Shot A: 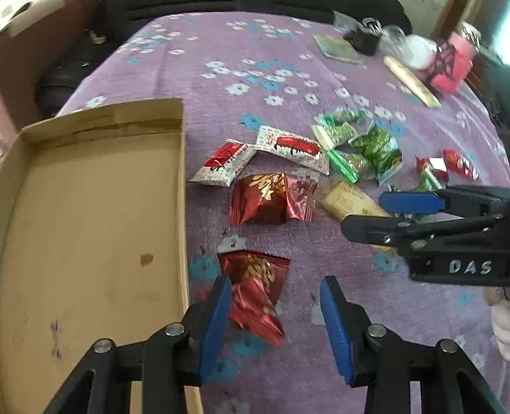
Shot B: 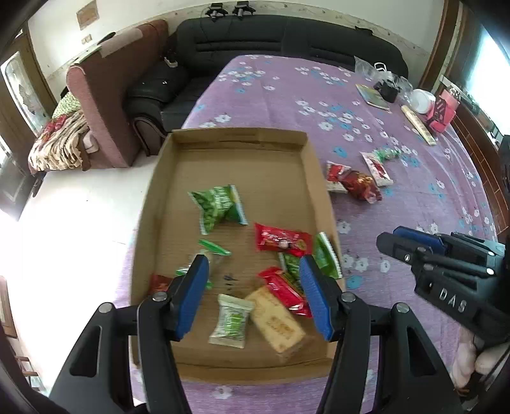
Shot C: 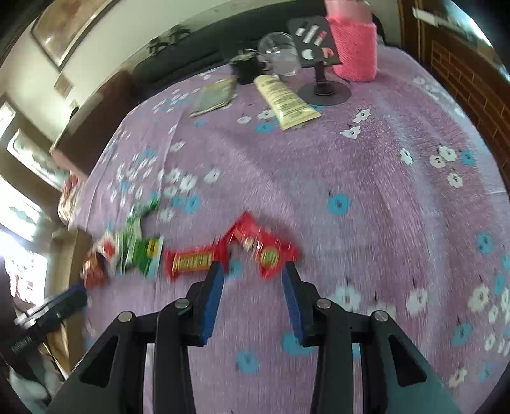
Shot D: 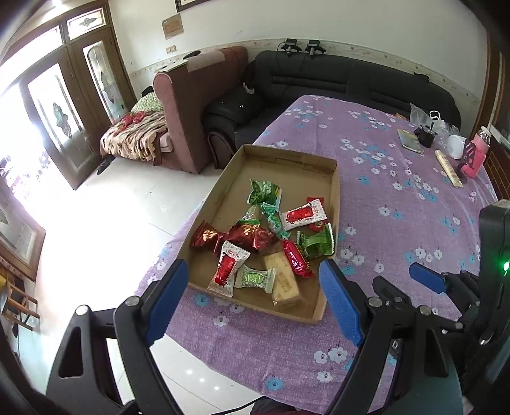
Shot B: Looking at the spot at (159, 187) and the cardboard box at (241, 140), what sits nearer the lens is the spot at (159, 187).
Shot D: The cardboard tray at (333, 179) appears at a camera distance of 0.356 metres.
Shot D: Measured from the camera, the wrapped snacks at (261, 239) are 0.270 metres away.
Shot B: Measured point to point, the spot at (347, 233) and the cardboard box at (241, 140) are 0.193 metres apart.
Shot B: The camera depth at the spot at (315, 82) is 0.426 metres.
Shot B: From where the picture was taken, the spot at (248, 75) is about 0.418 metres away.
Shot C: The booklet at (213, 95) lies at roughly 0.324 metres from the camera.
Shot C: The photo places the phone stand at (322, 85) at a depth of 0.238 metres.
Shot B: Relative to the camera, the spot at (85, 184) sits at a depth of 1.164 metres.
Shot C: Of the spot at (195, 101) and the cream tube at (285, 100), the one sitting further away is the spot at (195, 101).
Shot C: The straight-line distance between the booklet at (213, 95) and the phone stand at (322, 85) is 0.204 metres.
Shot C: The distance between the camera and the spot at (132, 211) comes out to 0.235 metres.
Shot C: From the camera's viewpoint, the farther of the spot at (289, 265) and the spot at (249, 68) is the spot at (249, 68).
